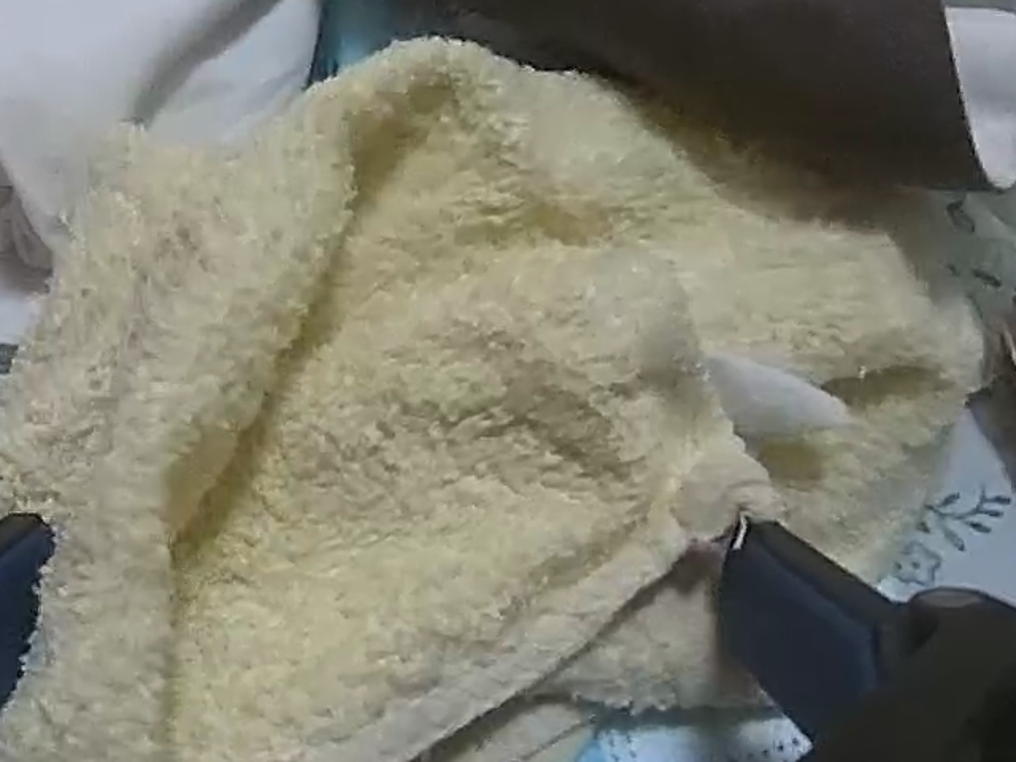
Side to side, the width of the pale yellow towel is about 8.3 centimetres.
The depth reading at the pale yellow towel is 14.6 centimetres.
